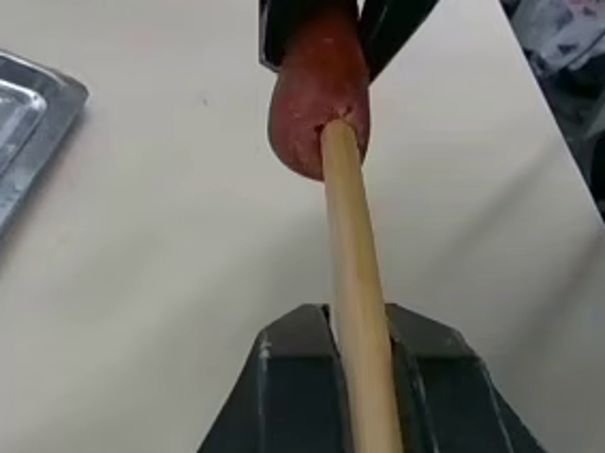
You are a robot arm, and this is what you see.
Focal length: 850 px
1. Distance of the wooden skewer at <358, 302> from the lens (cm)?
approximately 8.7 centimetres
2. I'd like the distance from the camera to the spot at pixel <597, 349>. (in cm)
approximately 25.9 centimetres
3. how much further back is the spot at pixel <499, 236> compared to the spot at pixel <343, 99>
(in cm)
approximately 16.6 centimetres
4. Estimate how far the spot at pixel <597, 349> lies from the spot at pixel <499, 236> in the physical scene. (in cm)
approximately 5.4 centimetres
5. How far is the wooden skewer at <358, 302> from the spot at pixel <18, 240> (cm)?
approximately 15.0 centimetres
6. Is the spot at pixel <229, 212> at a shallower depth than the spot at pixel <18, 240>?
no
7. What is the distance between the spot at pixel <229, 212> and the spot at pixel <206, 330>, measured point to point (cm)?
approximately 5.3 centimetres
